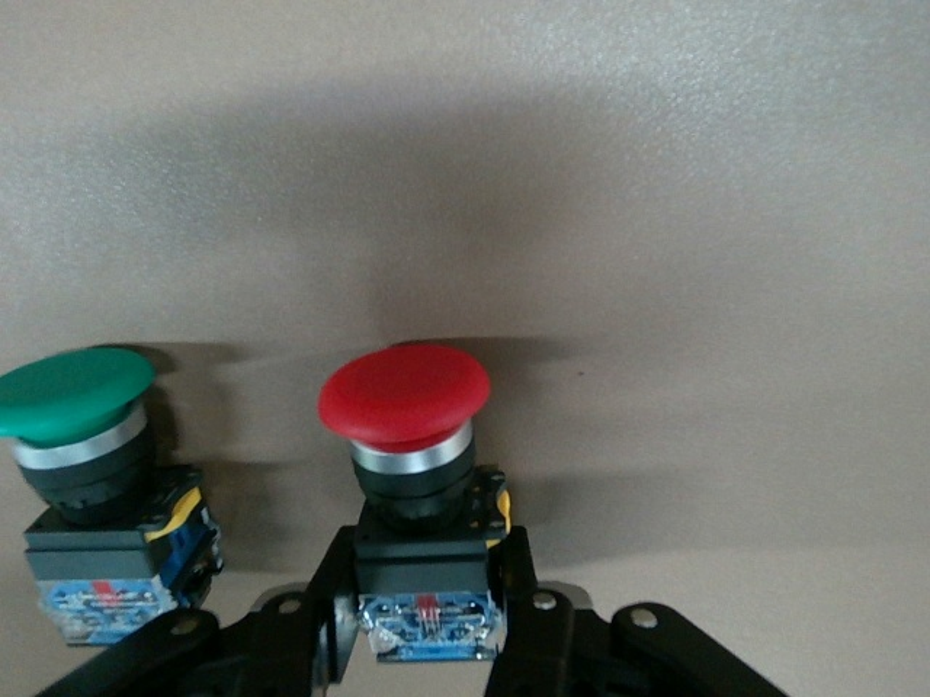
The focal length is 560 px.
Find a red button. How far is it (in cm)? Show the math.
Position in the image: (401, 398)
Endpoints: (320, 398), (487, 398)
Size in the image = 487 - 320 = 167 px
True size ≈ 3.8 cm
Distance from the camera = focal length · true size / size in the image = 560 · 3.8 / 167 = 12.7 cm
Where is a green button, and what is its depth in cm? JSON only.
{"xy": [60, 400], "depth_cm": 13.2}
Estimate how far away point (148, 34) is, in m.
0.124
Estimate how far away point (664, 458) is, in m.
0.154
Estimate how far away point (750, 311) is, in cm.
13.7
